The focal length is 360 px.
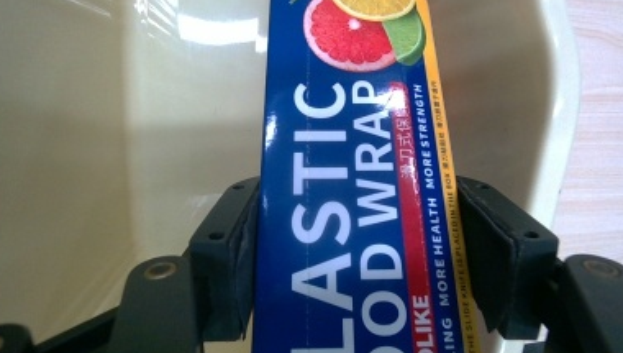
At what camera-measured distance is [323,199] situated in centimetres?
8.7

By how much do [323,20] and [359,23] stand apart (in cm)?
1.0

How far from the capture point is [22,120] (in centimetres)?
11.9

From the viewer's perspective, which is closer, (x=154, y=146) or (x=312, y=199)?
(x=312, y=199)

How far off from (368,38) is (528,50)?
4.4 cm

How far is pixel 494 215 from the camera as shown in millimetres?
77

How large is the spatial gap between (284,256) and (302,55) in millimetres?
54

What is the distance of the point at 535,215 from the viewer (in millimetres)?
79

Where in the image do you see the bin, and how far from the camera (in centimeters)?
(99, 148), 17.4 centimeters

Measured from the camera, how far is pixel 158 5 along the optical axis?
200 mm

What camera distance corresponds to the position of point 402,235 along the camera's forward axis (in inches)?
3.33

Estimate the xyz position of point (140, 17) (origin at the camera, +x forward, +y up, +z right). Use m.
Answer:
(0.198, 0.087, -0.094)

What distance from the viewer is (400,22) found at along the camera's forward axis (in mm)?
103

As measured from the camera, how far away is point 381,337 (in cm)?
7.8

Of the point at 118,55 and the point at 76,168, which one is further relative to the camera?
the point at 118,55

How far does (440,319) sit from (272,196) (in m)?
0.048

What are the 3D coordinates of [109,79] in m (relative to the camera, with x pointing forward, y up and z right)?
(0.181, 0.048, -0.101)

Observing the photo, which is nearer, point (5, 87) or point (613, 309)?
point (613, 309)
